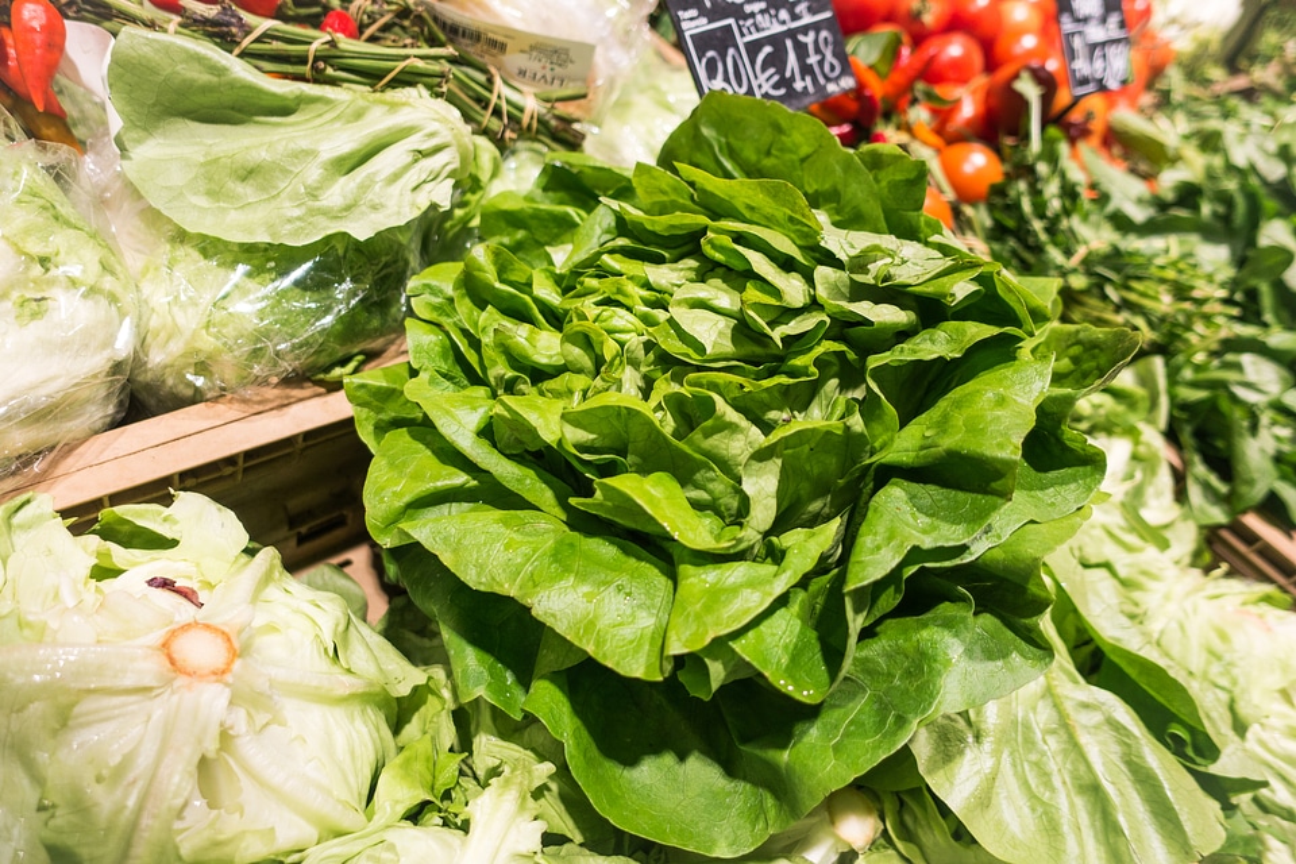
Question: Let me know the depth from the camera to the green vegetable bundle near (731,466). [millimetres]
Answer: 337

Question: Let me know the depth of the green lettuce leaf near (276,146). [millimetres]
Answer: 403

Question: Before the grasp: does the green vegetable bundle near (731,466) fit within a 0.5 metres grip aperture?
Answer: yes

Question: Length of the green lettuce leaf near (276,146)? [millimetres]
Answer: 156

